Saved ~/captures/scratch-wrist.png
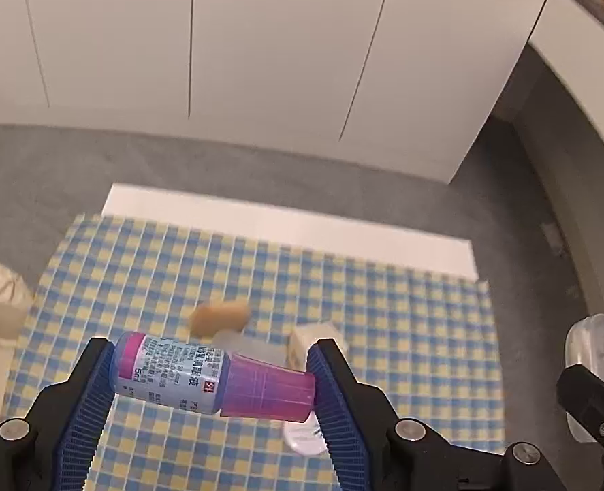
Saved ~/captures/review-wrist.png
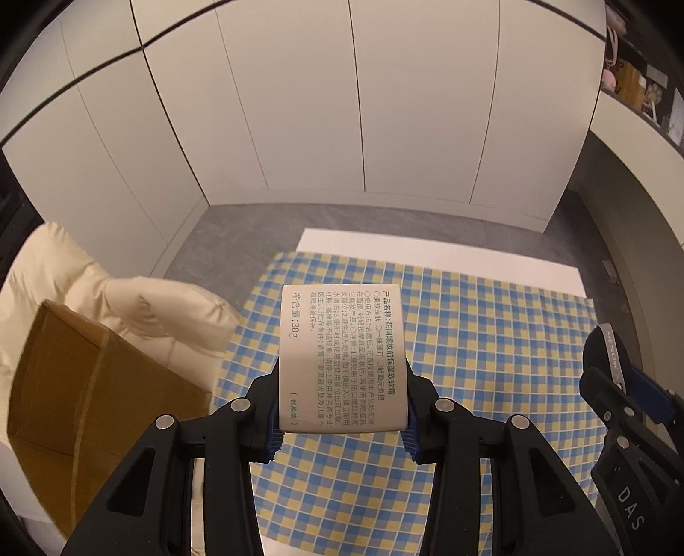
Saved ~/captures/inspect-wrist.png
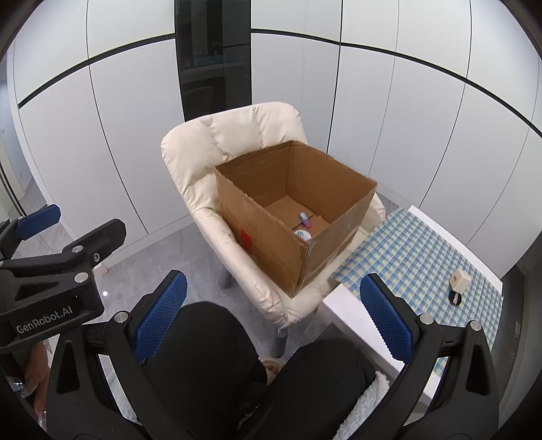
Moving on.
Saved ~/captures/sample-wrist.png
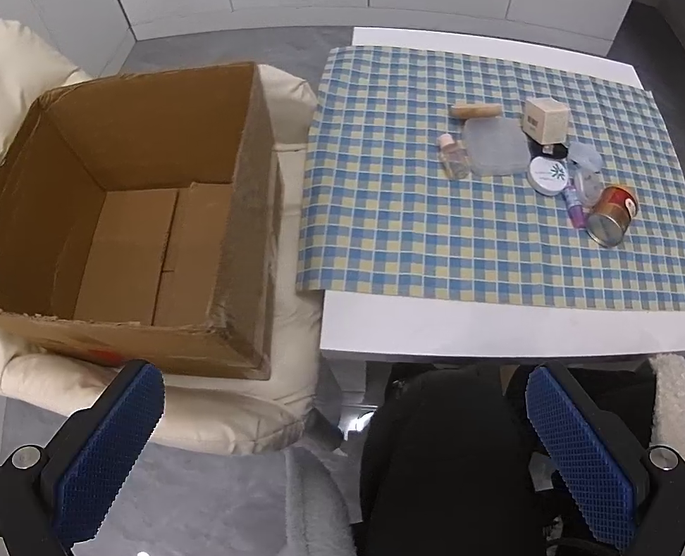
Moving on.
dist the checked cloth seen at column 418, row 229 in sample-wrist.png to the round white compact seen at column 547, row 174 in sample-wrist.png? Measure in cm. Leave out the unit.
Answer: 20.3
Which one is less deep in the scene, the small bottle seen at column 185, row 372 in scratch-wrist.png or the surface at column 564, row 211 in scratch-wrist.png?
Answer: small bottle seen at column 185, row 372 in scratch-wrist.png
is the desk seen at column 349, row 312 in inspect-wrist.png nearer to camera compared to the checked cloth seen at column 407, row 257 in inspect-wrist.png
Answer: yes
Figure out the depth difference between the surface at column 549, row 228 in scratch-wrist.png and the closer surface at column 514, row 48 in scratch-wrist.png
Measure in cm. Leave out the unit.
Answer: 47.7
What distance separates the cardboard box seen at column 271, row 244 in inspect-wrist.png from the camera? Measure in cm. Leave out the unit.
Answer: 42.7
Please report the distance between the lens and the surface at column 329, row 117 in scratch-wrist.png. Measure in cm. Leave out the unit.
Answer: 121.2
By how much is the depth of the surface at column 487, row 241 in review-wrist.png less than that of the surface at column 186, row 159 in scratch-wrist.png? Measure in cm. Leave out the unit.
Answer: 20.9
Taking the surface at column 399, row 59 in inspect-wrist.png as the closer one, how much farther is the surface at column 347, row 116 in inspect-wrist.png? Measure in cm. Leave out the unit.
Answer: 56.3
